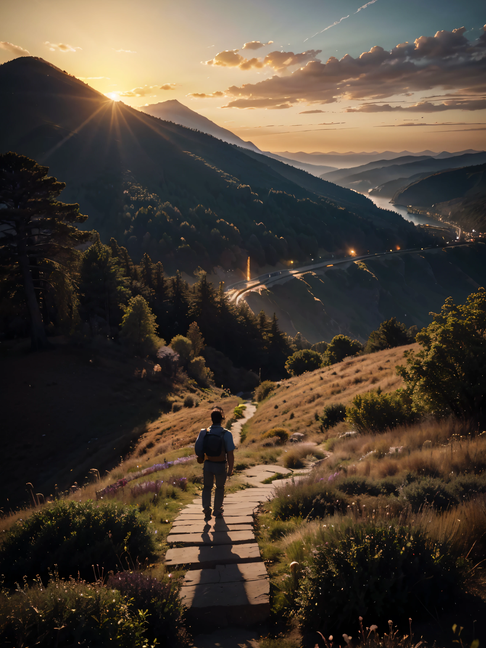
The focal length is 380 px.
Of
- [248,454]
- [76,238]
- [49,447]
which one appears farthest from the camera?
[76,238]

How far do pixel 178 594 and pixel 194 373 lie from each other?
137 ft

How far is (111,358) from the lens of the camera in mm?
35402

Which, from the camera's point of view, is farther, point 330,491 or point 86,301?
point 86,301

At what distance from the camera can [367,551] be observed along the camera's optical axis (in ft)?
12.3

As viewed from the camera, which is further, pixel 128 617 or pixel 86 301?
pixel 86 301

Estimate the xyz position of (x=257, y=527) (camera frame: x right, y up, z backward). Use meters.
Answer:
(0.23, -3.36, -6.07)

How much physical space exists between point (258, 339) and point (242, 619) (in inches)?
2525

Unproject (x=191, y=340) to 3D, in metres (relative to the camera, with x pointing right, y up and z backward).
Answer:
(-7.29, -2.43, -53.10)

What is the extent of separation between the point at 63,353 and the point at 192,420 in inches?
547

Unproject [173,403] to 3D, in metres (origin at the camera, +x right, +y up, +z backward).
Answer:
(-5.91, -6.84, -31.81)

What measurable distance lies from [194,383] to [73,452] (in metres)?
19.3

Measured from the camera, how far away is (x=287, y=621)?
12.9 ft

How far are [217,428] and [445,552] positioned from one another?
383 centimetres

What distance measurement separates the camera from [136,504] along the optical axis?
697 centimetres

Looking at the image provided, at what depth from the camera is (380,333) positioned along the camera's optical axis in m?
48.2

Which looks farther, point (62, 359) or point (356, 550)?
point (62, 359)

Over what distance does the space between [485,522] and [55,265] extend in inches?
1184

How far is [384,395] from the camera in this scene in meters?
13.8

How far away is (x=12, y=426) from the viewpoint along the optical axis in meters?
23.0

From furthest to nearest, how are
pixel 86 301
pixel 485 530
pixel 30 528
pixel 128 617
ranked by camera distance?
1. pixel 86 301
2. pixel 30 528
3. pixel 485 530
4. pixel 128 617

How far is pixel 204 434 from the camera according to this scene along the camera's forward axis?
21.3ft

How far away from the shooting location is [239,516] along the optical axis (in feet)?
20.8
